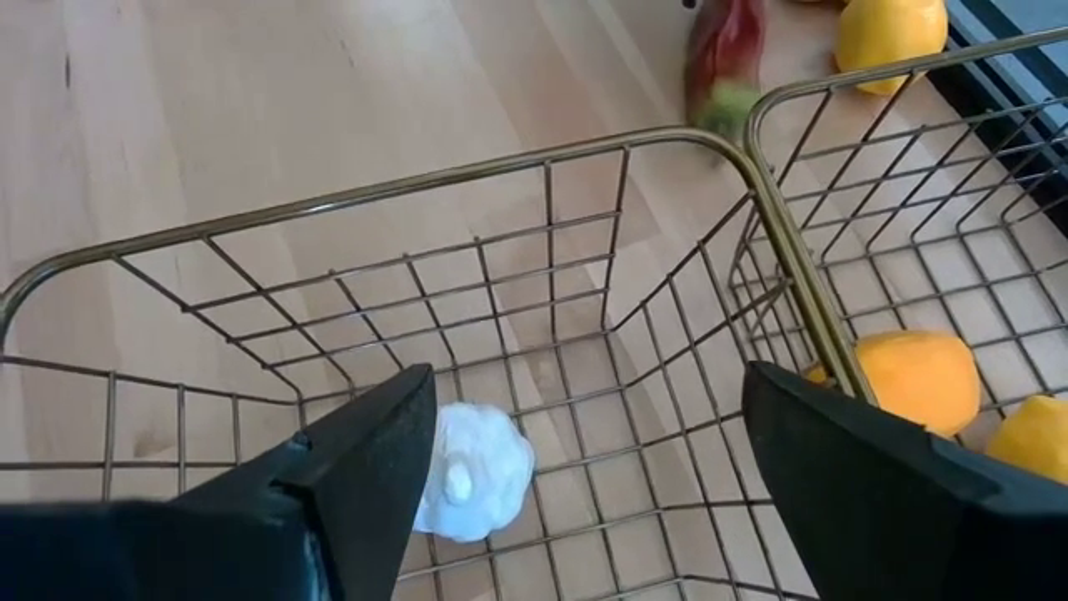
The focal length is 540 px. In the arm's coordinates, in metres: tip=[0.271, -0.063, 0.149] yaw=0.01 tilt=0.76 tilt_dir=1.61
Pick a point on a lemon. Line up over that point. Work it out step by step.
Lemon: pixel (1028, 443)
Going straight down, the gripper lands at: (566, 470)
Error right in the image ≈ 0.191 m
Error up in the image ≈ 0.006 m
Image right, in the arm's axes = (cos(yaw), sin(yaw)) = (cos(0.01), sin(0.01)) = (1.000, 0.010)
Image up, in the arm's axes = (-sin(yaw), cos(yaw)) = (-0.010, 1.000)
Move = error right × image right + error up × image up = 0.191 × (1.000, 0.010) + 0.006 × (-0.010, 1.000) = (0.191, 0.008) m
Target = tip + move = (0.271, -0.063) + (0.191, 0.008) = (0.462, -0.055) m
Distance to move = √(0.191² + 0.008²) = 0.191 m
Lined up before moving (within 0.02 m)? 0.191 ≥ 0.02, so no
